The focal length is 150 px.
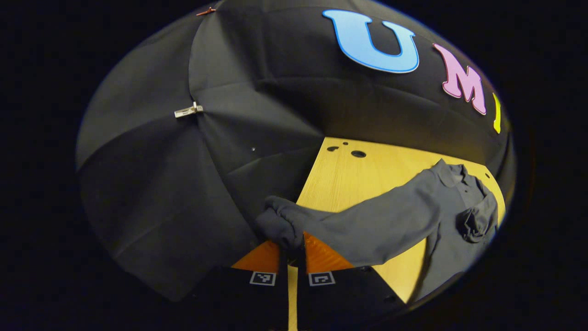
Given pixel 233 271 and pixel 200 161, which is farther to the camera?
pixel 200 161

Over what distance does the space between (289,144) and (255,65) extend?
377mm

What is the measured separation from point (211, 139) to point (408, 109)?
0.702 m

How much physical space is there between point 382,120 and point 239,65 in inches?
22.60

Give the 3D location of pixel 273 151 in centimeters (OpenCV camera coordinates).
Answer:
(-8.0, -7.4, 57.1)

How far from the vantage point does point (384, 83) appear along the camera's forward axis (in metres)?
0.332

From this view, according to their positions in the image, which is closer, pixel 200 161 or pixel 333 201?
pixel 333 201

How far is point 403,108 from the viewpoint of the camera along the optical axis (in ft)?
1.226

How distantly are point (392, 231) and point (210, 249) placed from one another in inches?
22.21

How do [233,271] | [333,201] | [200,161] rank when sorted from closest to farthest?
[233,271] < [333,201] < [200,161]

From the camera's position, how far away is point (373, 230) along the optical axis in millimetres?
189

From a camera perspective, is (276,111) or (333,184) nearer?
(333,184)

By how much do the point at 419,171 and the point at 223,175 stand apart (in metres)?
0.681

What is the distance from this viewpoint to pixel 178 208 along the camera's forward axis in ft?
1.105

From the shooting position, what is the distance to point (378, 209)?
230 millimetres

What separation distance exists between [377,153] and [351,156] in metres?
0.114

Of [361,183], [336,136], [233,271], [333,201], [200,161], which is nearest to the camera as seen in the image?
[233,271]

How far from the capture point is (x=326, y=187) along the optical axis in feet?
1.153

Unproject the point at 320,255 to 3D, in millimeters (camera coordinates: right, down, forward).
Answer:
(20, 75, 92)

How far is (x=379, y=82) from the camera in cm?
33.6

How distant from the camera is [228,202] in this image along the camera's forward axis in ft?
1.571

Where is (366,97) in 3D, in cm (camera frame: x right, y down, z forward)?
(24.9, -27.3, 40.1)

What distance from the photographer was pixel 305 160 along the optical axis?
0.631 m
